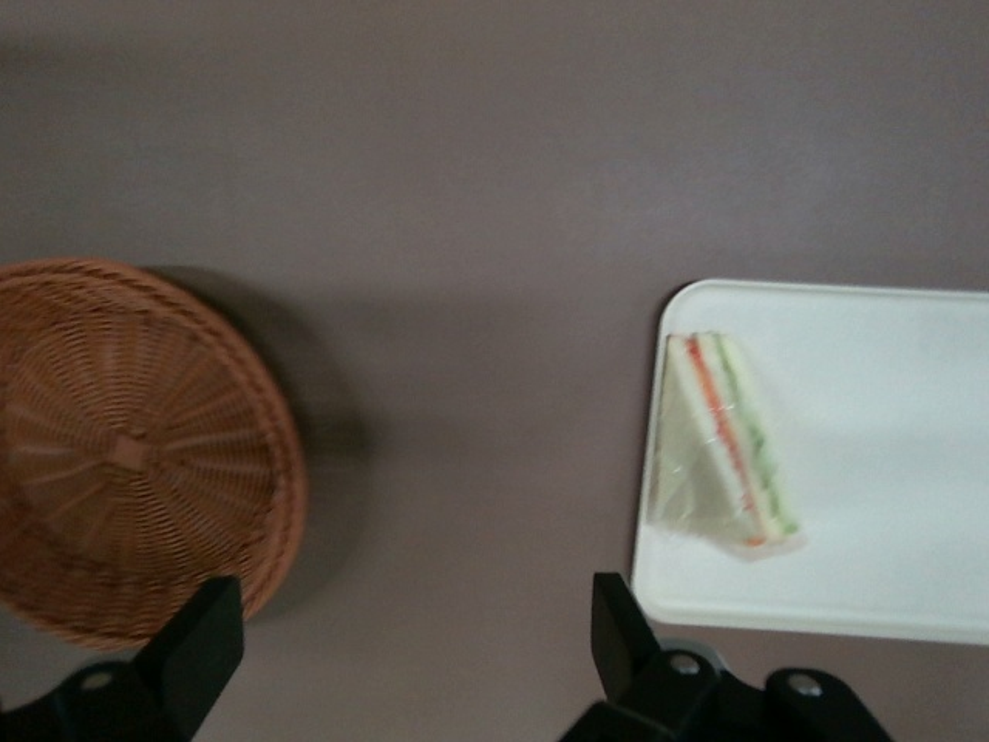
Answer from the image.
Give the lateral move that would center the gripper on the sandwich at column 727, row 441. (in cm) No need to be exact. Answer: right 18cm
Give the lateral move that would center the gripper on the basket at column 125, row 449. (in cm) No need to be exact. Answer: left 27cm
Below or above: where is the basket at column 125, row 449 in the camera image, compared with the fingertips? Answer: above
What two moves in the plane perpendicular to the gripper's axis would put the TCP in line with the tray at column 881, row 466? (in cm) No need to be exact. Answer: right 29cm, down 6cm
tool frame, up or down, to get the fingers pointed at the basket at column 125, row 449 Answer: down
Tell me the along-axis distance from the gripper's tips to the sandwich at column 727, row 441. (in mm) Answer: around 266mm
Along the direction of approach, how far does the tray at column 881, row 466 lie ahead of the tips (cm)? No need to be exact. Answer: around 26cm
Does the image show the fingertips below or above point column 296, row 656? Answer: above
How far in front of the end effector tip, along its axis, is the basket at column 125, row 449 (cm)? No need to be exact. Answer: around 29cm
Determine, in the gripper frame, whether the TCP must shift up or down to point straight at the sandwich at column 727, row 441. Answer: down
